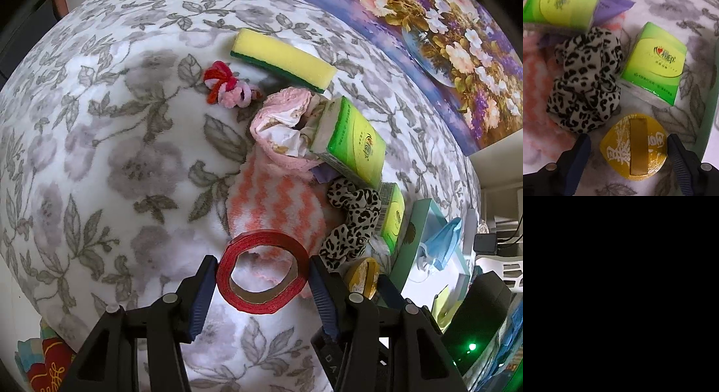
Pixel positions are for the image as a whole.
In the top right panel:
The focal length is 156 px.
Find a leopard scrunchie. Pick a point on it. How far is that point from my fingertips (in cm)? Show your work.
Where the fingertips would meet: at (628, 138), depth ≈ 12.9 cm
Leopard scrunchie: at (584, 84), depth ≈ 9.8 cm
Forward = object depth − fingertip depth = 9.8 − 12.9 = -3.1 cm
Right of the fingertips ≈ -2.9 cm
Down from the fingertips ≈ -4.4 cm
Total distance = √(forward² + right² + down²) = √((-3.1)² + (-2.9)² + (-4.4)²) = 6.1 cm
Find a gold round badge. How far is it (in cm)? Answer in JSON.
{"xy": [636, 144], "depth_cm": 10.8}
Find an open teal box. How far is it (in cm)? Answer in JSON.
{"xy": [709, 94], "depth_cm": 13.0}
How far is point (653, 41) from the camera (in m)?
0.119
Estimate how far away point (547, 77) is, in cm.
11.6
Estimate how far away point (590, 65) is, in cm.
10.2
